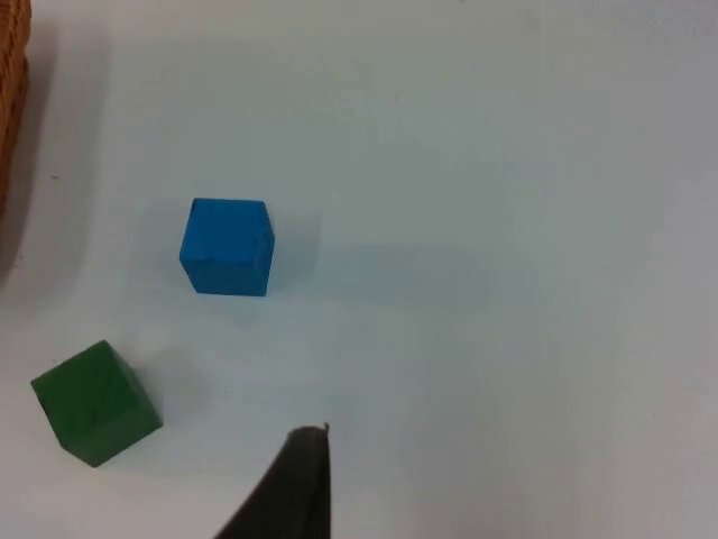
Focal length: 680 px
Looking through the camera, the spot at pixel (698, 129) is about 54.1 centimeters away.
The distance from the camera to the spot at pixel (324, 292) is 48.6 centimeters.
A straight line from the spot at pixel (152, 318) to the spot at pixel (698, 129) would be 44.0 centimeters long.
In this image, the depth of the spot at pixel (604, 79) is roughly 57.0 centimeters.
The spot at pixel (565, 163) lies at roughly 53.1 centimeters from the camera.
The spot at pixel (152, 318) lies at roughly 48.1 centimeters from the camera.
The range from the camera to the spot at pixel (180, 325) is 47.7 centimeters.
